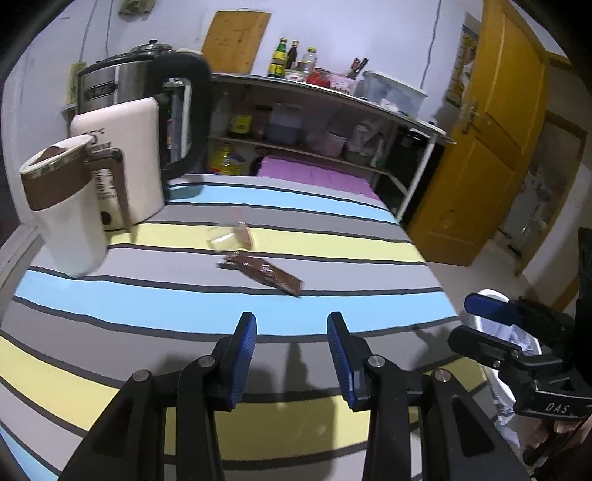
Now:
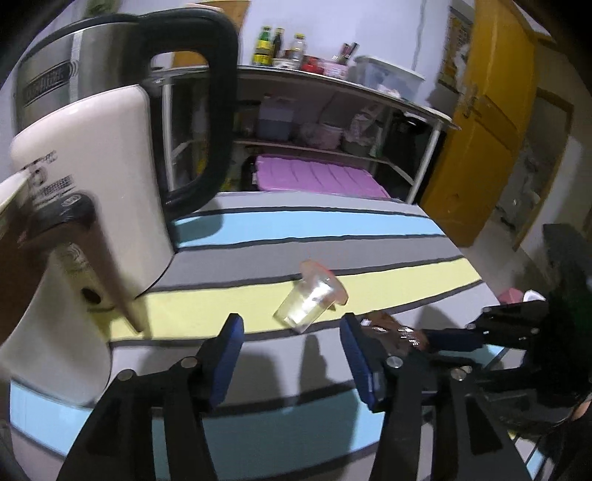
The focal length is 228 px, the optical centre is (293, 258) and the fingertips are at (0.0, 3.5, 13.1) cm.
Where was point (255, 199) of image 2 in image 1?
[232, 179]
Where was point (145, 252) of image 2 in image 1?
[145, 198]
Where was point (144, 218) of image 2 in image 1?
[148, 176]
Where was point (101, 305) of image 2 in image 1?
[109, 227]
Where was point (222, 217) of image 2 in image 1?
[202, 187]
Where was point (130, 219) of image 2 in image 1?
[140, 174]
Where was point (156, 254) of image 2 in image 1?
[152, 201]
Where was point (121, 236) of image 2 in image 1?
[133, 183]
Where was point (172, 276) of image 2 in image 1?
[159, 216]
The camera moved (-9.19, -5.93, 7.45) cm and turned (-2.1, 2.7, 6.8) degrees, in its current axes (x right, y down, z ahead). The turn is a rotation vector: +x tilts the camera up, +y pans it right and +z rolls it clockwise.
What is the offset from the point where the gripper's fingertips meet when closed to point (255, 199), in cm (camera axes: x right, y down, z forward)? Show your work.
Match in image 1: (232, 179)
Lens distortion: too large to triangulate
Estimated depth ~ 27.4 cm
Right of the camera ~ -4.7 cm
Down from the camera ~ -7.3 cm
From the fingertips = (right, down, depth) - fingertips = (-4.7, -7.3, 27.4) - (0.0, 3.5, 13.1) = (-4.7, -10.8, 14.3) cm
Between the fingers? no
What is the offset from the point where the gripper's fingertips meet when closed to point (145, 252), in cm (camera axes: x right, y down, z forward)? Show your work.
Match in image 1: (145, 198)
Lens distortion: too large to triangulate
Estimated depth ~ 15.2 cm
Right of the camera ~ -11.7 cm
Down from the camera ~ -0.4 cm
From the fingertips = (right, down, depth) - fingertips = (-11.7, -0.4, 15.2) - (0.0, 3.5, 13.1) = (-11.7, -3.9, 2.1) cm
Between the fingers? no
